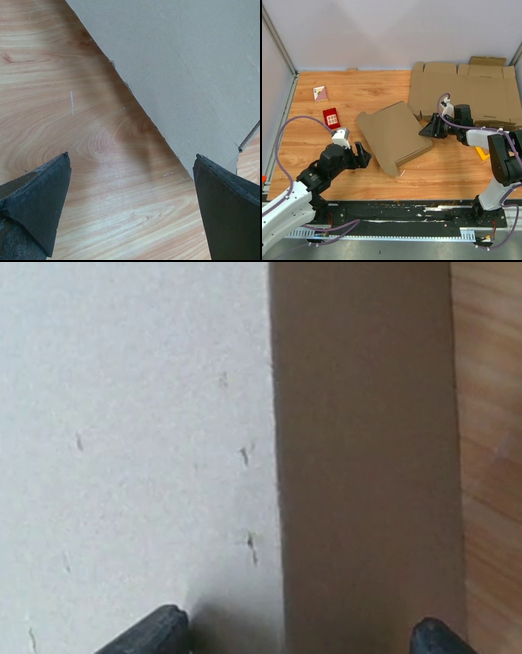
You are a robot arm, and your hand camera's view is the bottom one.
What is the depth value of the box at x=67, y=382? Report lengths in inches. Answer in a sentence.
Seen from the camera, the box at x=67, y=382 lies at a depth of 7 in.

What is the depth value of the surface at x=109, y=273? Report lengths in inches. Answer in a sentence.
Seen from the camera, the surface at x=109, y=273 lies at a depth of 7 in.

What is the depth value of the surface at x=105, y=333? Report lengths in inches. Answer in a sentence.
Seen from the camera, the surface at x=105, y=333 lies at a depth of 7 in.

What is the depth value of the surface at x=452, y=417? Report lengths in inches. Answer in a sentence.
Seen from the camera, the surface at x=452, y=417 lies at a depth of 7 in.

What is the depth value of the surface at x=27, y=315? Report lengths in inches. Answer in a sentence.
Seen from the camera, the surface at x=27, y=315 lies at a depth of 8 in.

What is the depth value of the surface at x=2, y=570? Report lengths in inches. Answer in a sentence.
Seen from the camera, the surface at x=2, y=570 lies at a depth of 8 in.

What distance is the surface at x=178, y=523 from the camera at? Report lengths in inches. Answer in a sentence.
From the lens, the surface at x=178, y=523 is about 6 in away.

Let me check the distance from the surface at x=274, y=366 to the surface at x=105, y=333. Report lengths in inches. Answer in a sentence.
The distance from the surface at x=274, y=366 to the surface at x=105, y=333 is 2 in.

